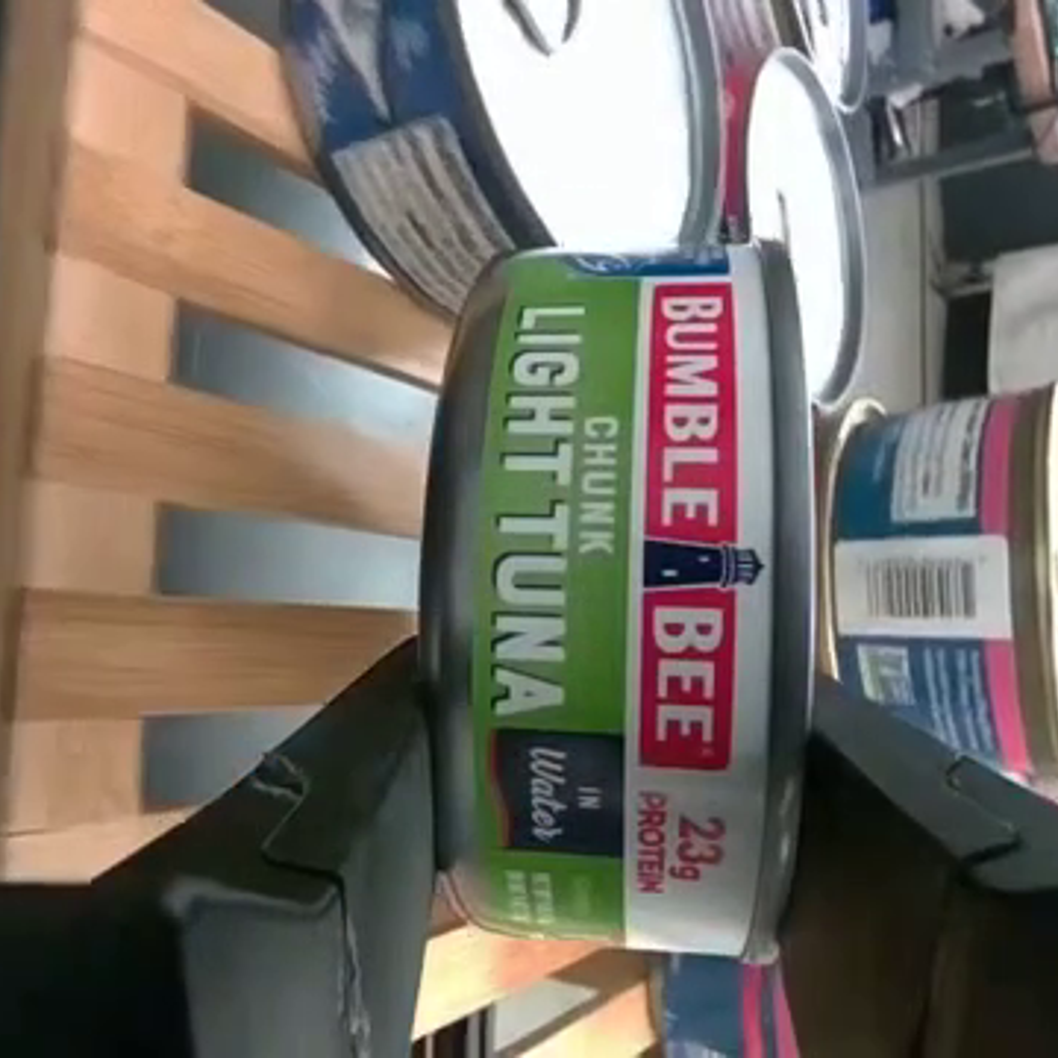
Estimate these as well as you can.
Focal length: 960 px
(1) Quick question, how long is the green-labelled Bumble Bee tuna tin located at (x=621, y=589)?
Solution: about 0.068 metres
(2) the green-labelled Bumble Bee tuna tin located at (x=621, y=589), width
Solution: about 0.034 metres
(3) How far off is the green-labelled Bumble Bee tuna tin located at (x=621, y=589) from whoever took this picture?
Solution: about 0.082 metres
